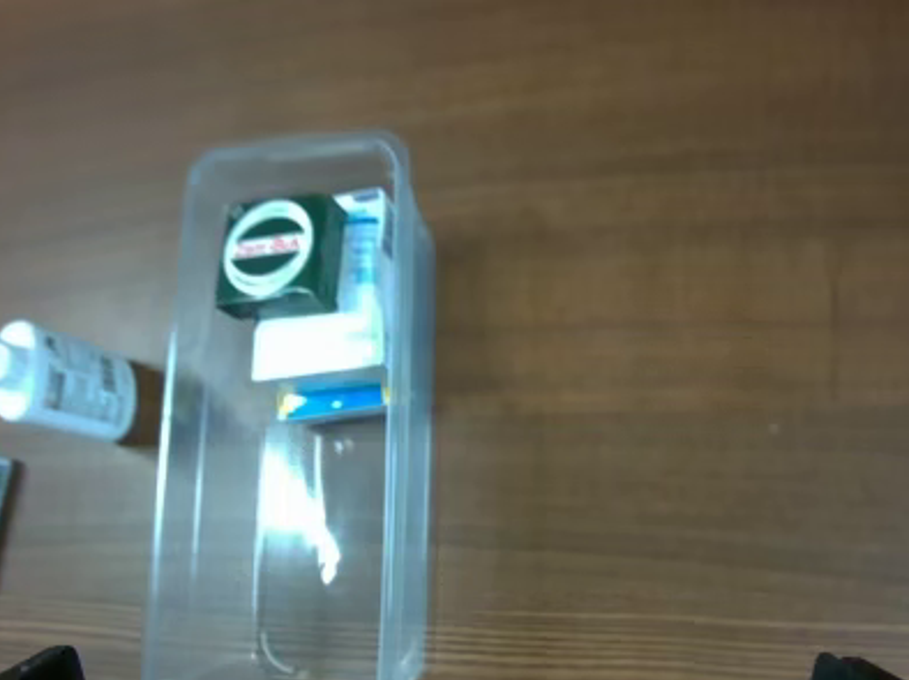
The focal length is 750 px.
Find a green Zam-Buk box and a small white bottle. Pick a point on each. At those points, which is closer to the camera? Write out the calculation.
Green Zam-Buk box: at (284, 231), depth: about 40.3 cm
Small white bottle: at (61, 383), depth: about 44.9 cm
Compare the depths: 40.3 < 44.9
Answer: green Zam-Buk box
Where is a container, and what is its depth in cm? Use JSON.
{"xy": [284, 621], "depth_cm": 46.7}
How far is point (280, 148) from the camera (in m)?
0.41
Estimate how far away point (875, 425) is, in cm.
41.4
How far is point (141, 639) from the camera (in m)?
0.49
